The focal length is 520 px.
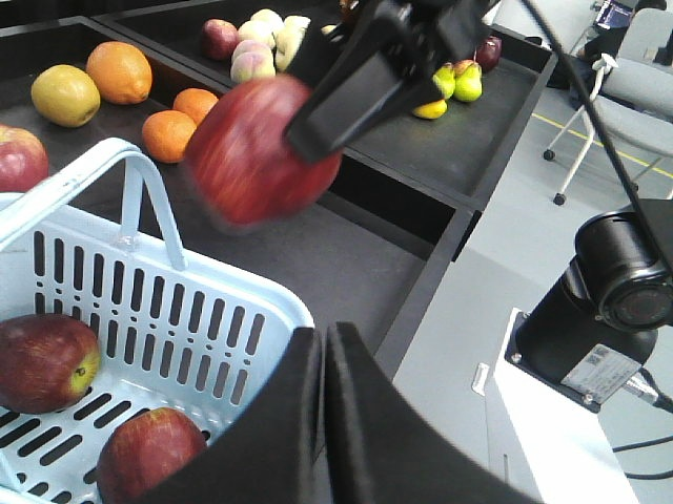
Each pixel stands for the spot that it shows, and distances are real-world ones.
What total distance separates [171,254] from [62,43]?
64.4cm

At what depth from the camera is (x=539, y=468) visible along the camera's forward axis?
42.6 cm

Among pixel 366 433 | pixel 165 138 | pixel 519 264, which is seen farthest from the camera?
pixel 519 264

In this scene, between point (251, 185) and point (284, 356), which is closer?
point (284, 356)

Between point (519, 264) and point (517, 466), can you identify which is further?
point (519, 264)

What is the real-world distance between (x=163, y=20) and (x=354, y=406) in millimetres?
1077

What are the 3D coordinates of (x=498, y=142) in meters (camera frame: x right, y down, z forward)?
(0.392, -0.188, 1.143)

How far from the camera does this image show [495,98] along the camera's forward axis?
1374mm

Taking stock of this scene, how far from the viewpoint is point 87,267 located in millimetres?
421

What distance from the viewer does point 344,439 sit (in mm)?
77

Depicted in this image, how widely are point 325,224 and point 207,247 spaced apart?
17.6 cm

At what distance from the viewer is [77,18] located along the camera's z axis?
880 mm

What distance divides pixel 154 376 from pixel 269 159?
25.7 centimetres

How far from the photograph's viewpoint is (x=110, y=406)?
45.6 cm

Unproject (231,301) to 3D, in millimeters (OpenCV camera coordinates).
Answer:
(-66, 56, 399)

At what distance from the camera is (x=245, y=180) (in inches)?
12.39

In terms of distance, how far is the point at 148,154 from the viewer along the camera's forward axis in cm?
74.7

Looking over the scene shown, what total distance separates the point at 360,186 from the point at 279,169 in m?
0.465

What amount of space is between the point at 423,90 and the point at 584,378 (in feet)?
1.011

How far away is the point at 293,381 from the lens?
0.091 meters

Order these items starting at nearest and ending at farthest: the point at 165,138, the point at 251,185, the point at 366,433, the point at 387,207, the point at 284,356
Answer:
1. the point at 366,433
2. the point at 284,356
3. the point at 251,185
4. the point at 165,138
5. the point at 387,207

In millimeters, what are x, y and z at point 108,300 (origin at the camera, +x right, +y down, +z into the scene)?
(-172, 59, 435)

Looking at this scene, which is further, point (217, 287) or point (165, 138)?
point (165, 138)
